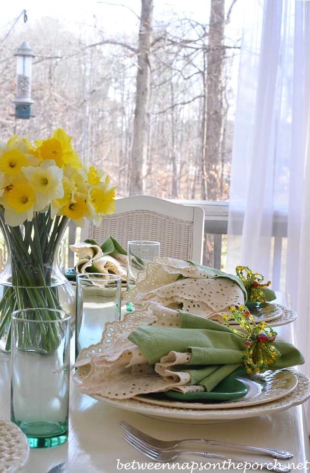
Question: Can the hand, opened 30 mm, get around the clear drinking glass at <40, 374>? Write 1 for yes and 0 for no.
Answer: 0

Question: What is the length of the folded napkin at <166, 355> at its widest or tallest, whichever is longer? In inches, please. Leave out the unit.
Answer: 10

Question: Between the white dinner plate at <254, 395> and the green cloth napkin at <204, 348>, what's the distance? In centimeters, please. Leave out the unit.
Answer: 8

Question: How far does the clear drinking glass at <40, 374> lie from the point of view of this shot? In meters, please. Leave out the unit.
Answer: 0.79

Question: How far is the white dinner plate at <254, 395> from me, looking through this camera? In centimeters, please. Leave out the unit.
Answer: 88

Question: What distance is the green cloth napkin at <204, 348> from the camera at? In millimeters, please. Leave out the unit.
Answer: 895

